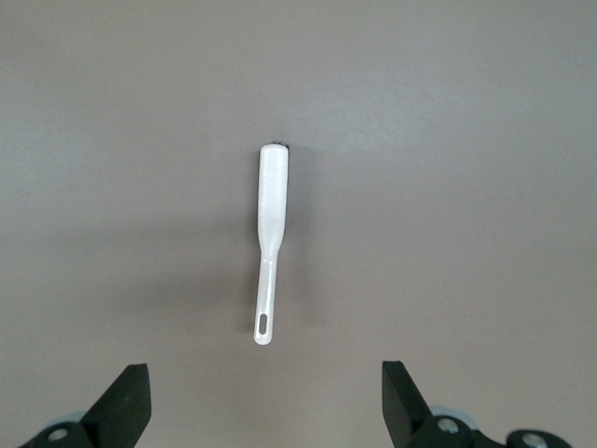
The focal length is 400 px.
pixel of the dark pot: Dark pot not found.
depth to the brush: 21.4 in.
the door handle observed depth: Not in the image.
